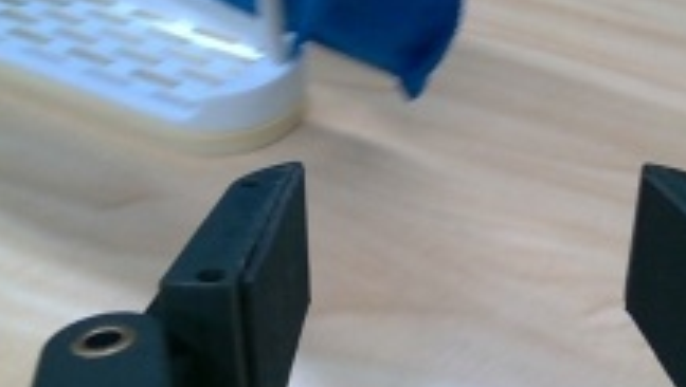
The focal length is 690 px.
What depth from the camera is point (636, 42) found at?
12.09 inches

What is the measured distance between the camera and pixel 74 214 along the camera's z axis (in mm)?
233

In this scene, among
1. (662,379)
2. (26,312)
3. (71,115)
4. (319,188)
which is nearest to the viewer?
(662,379)

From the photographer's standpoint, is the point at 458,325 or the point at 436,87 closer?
the point at 458,325

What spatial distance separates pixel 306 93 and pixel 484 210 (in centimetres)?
8.2

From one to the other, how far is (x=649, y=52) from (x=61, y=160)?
0.248m

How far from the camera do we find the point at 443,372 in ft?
0.609

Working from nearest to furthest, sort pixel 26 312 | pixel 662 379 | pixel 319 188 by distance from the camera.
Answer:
pixel 662 379 < pixel 26 312 < pixel 319 188

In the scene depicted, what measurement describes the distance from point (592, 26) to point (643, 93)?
54mm

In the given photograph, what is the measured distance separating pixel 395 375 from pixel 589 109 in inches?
5.75

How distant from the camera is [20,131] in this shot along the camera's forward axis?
10.41 inches

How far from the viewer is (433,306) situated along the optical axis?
0.662ft

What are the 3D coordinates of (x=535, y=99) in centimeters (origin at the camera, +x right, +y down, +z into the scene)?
(7.9, -3.8, 27.5)

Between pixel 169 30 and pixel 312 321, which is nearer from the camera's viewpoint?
pixel 312 321

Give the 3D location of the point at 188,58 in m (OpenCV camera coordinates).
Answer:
(-0.059, -0.052, 0.275)

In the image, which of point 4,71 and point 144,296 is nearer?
point 144,296

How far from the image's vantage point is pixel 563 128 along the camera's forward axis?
0.857 ft

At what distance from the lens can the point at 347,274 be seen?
0.694ft

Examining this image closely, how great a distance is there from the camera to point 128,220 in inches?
9.06

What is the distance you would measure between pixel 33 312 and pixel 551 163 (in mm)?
174

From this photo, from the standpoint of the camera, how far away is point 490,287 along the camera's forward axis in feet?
0.675

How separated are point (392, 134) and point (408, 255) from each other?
0.196 feet

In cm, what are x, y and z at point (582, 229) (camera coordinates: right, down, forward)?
(8.0, 1.2, 22.2)
